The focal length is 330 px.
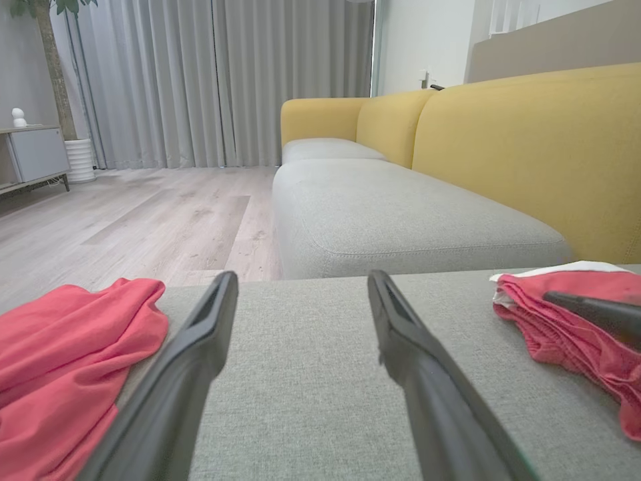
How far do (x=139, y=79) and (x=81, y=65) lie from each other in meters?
0.559

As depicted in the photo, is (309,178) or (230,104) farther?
(230,104)

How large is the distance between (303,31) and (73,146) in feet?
7.695

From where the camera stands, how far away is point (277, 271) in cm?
124.4

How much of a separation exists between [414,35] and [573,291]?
254.0cm

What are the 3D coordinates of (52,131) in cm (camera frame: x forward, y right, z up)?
(223.4, -194.3, 79.8)

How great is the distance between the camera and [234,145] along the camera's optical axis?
3.477m

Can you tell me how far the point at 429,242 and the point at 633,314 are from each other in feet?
1.319

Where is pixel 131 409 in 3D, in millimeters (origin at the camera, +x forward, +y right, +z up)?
(57, -36, -32)

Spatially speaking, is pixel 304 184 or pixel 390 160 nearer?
pixel 304 184

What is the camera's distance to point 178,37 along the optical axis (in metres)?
3.083

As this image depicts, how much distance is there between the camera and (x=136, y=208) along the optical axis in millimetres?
2035

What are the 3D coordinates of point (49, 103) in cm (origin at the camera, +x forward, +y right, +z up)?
(265.6, -234.1, 118.8)

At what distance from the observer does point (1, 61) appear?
2.159m

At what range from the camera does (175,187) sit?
8.401ft

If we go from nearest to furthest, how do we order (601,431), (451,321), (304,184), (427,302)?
(601,431), (451,321), (427,302), (304,184)

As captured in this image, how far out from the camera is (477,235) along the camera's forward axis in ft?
2.141

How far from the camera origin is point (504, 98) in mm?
998

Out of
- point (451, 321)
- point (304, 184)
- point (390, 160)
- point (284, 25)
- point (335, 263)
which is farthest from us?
point (284, 25)

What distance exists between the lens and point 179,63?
3162 millimetres

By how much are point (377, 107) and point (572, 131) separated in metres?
1.574

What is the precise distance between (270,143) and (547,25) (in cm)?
269.7
